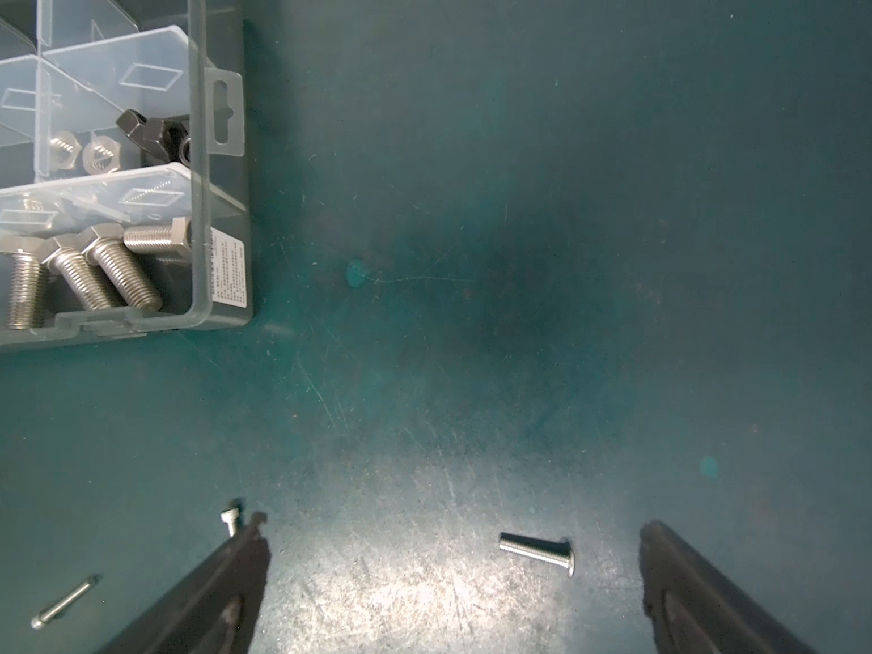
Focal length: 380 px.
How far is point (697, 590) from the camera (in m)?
0.07
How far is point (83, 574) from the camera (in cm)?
22.4
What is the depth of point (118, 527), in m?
0.22
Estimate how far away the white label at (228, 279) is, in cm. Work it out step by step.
Actual size ≈ 3.5 cm
Edges: (228, 235), (229, 304)
Size in pixels = √((229 - 228)² + (304 - 235)²) = 69 px
Depth = focal length × actual size / size in pixels = 380 × 3.5 / 69 = 19.3 cm
